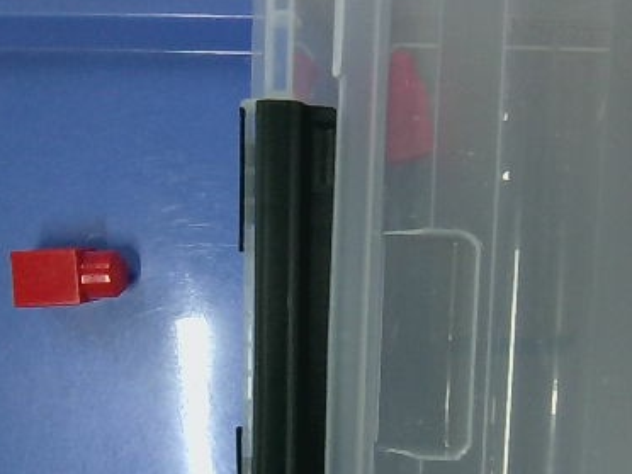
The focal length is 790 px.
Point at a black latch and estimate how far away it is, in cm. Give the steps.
Location: (294, 133)
Edges: (254, 341), (327, 343)
Apparent span = √((327 - 254)² + (343 - 341)²) = 73 px
Actual span ≈ 2.7 cm
Distance from the camera = focal length × actual span / apparent span = 790 × 2.7 / 73 = 29.2 cm
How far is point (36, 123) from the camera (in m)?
0.452
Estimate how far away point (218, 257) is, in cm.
45.7
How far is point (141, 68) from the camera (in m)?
0.449
